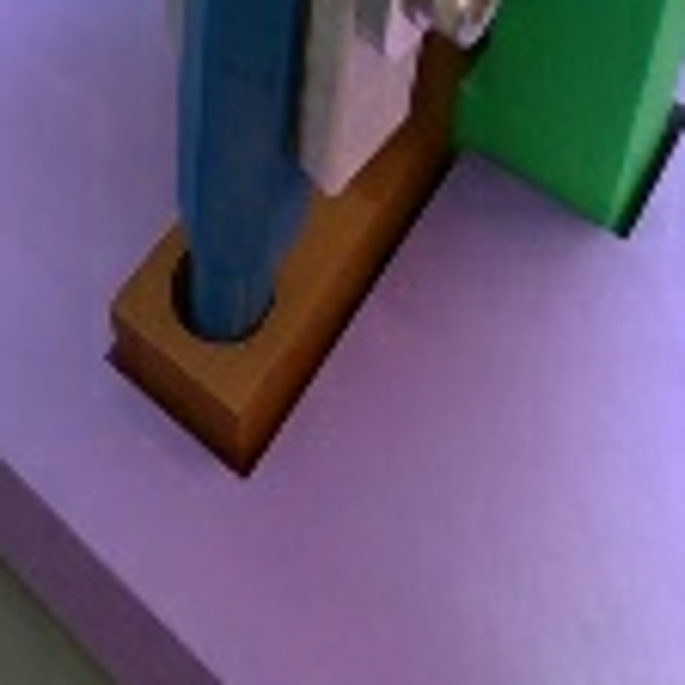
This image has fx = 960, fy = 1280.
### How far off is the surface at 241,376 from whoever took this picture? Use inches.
Approximately 6.5 inches.

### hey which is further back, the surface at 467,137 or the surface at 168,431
I'd go with the surface at 467,137.

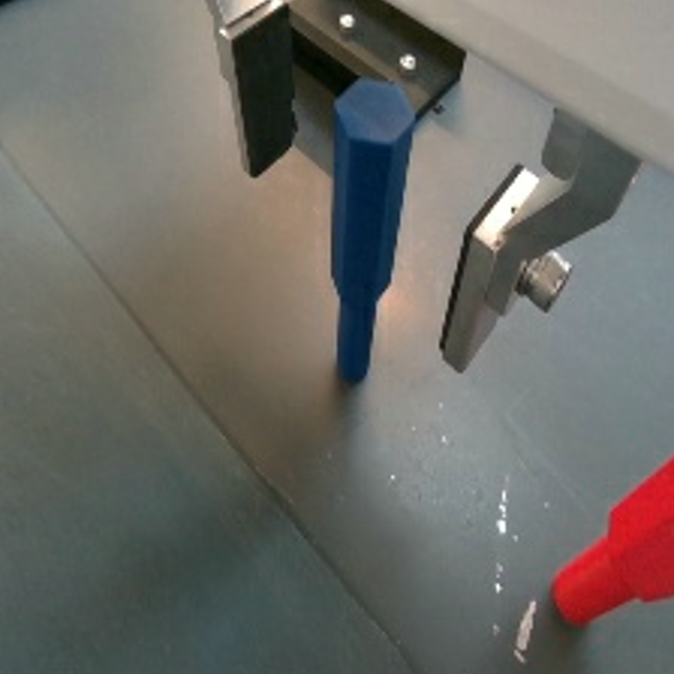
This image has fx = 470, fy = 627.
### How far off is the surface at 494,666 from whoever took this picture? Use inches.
Approximately 6.4 inches.

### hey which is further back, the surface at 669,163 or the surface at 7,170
I'd go with the surface at 7,170.

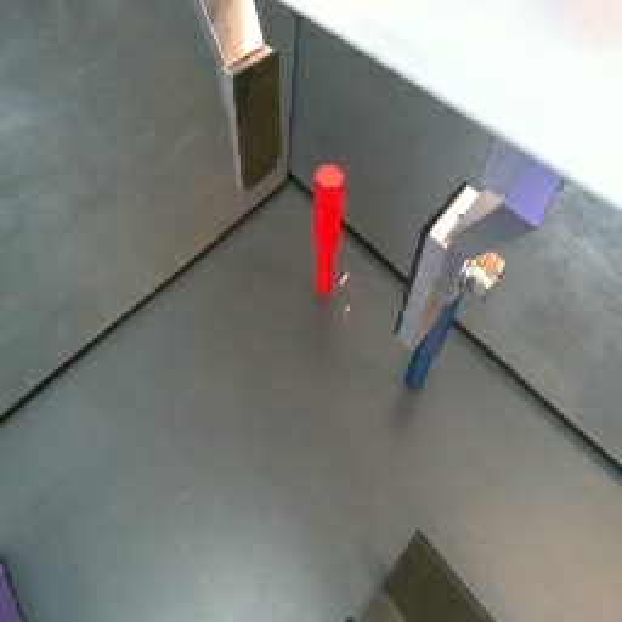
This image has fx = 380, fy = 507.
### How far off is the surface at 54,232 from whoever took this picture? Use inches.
Approximately 12.5 inches.

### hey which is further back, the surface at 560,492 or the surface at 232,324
I'd go with the surface at 232,324.

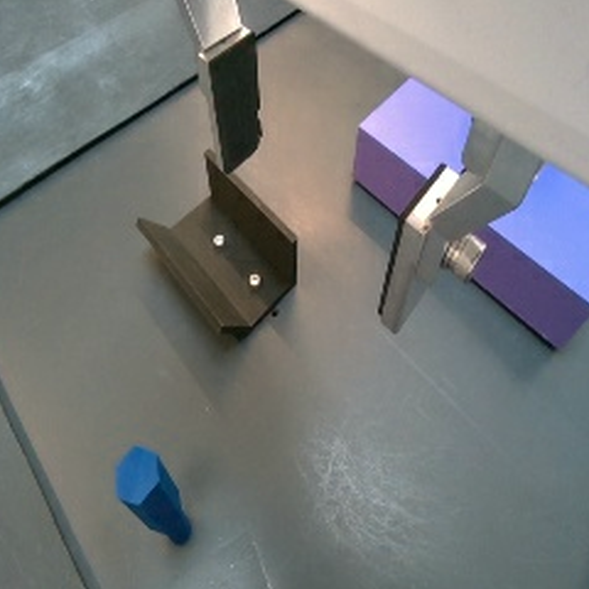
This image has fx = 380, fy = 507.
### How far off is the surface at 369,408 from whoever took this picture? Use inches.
Approximately 12.1 inches.

